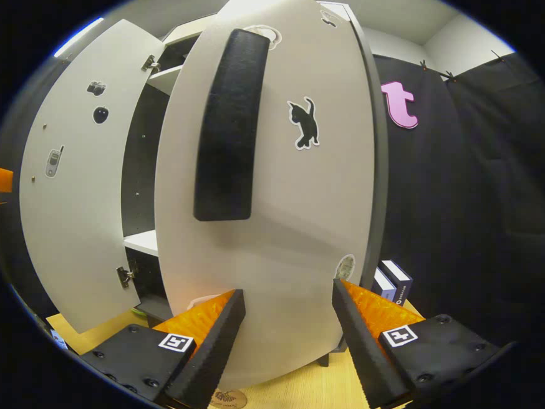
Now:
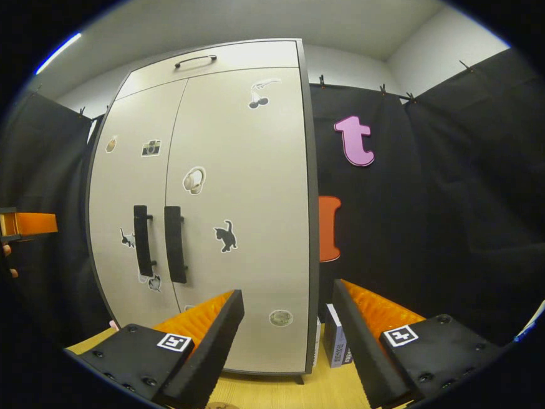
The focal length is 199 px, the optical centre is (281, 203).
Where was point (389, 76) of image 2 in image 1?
[427, 57]
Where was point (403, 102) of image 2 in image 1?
[444, 79]
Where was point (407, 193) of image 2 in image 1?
[449, 164]
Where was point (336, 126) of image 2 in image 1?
[381, 87]
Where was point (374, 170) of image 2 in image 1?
[418, 135]
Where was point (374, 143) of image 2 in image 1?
[417, 110]
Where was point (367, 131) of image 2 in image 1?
[410, 97]
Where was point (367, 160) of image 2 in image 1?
[411, 123]
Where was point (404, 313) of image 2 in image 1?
on the gripper
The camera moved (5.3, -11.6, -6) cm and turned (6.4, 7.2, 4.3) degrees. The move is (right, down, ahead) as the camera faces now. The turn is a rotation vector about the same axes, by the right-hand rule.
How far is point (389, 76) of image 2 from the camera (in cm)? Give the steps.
In image 1: (427, 57)
Lens distortion: too large to triangulate
Estimated depth ≈ 98.7 cm
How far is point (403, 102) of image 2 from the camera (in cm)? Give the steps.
In image 1: (444, 79)
Lens distortion: too large to triangulate
Estimated depth ≈ 88.9 cm
